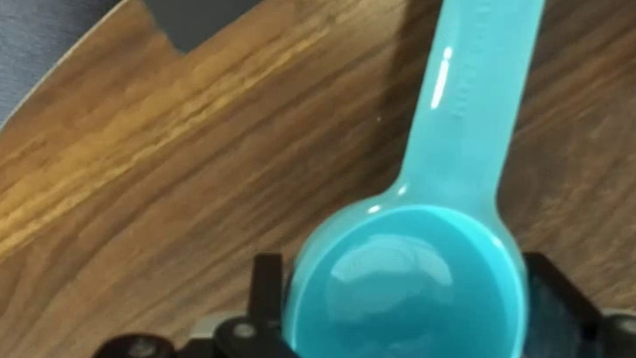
Can the camera see the measuring cup right now? Format: JSON
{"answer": true}
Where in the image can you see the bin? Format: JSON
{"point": null}
How much is the distance from the spot at (119, 173) to the spot at (18, 22), in inches? Format: JSON
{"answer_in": 22.8}
If I'm looking through this camera, how far away is the spot at (461, 73), in inches? Format: JSON
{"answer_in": 6.5}
